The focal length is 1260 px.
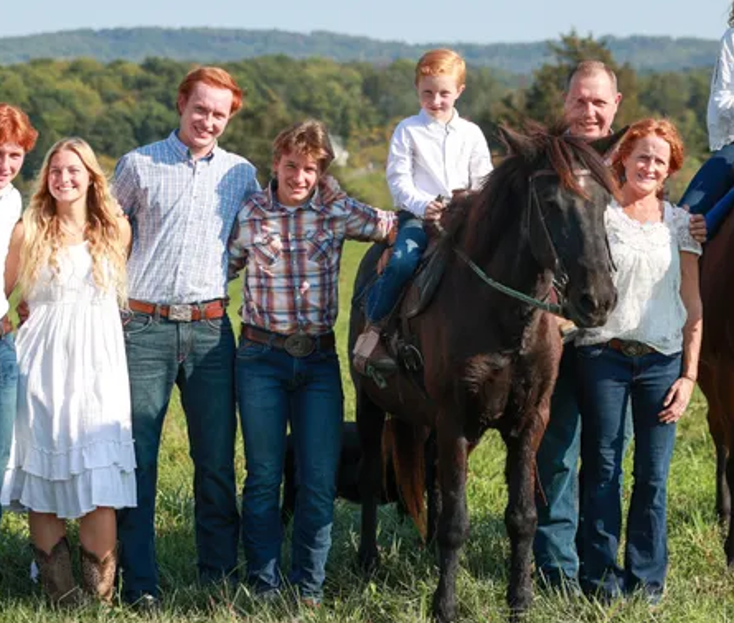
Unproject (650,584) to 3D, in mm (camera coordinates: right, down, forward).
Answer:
(1399, 1349, 6358)

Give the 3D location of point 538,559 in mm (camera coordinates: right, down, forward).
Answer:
(904, 1312, 6759)

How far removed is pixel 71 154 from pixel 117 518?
1870mm

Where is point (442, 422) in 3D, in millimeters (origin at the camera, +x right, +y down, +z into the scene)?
(370, 546, 6234)

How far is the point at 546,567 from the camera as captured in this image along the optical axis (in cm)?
668

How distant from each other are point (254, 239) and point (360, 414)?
1766 mm

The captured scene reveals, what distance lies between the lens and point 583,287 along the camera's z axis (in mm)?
5366

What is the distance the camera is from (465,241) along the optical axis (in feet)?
20.1

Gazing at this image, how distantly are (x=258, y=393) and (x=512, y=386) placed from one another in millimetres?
1260

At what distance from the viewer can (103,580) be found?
6224 millimetres

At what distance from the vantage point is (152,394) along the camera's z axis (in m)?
6.33

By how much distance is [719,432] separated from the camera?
26.5 ft

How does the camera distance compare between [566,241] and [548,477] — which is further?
[548,477]

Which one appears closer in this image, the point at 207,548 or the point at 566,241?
the point at 566,241

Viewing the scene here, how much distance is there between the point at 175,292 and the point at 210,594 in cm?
151

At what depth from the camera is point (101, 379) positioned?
6.11 metres

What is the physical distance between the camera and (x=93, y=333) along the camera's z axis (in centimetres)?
610

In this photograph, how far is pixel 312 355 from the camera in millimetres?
6371

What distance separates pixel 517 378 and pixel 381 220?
1102 mm

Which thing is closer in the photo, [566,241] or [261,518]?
[566,241]

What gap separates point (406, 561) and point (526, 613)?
129 centimetres
